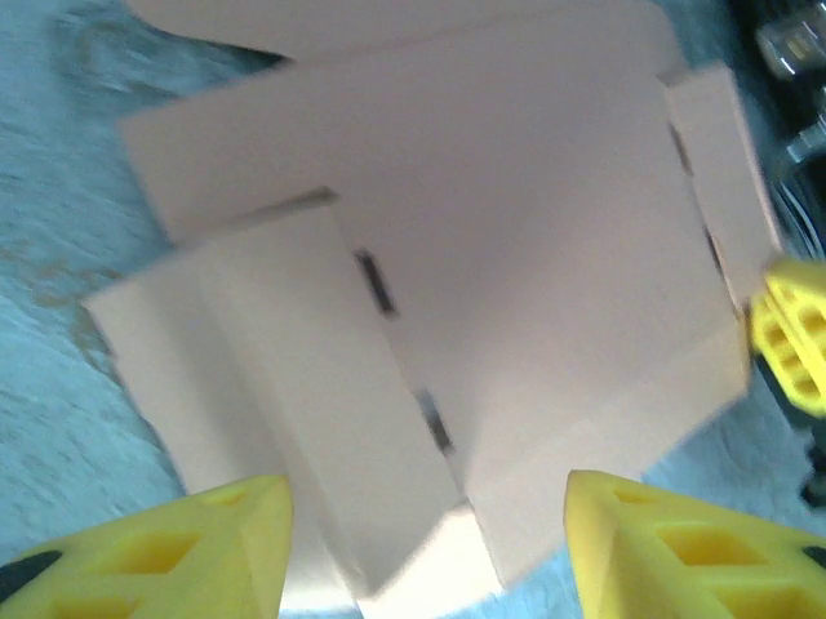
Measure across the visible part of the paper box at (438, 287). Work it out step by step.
Real size ≈ 17.8 cm
Edge pixels: (368, 56), (526, 573)
Apparent size = sqrt((526 - 368)^2 + (573 - 56)^2) = 541 px
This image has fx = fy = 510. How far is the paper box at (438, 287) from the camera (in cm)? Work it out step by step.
Depth = focal length * real size / apparent size = 510 * 17.8 / 541 = 16.8 cm
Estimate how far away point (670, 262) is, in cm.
19.8
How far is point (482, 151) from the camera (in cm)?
16.3
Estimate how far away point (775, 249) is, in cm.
22.7
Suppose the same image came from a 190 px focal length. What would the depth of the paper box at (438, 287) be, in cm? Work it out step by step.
Depth = focal length * real size / apparent size = 190 * 17.8 / 541 = 6.3 cm
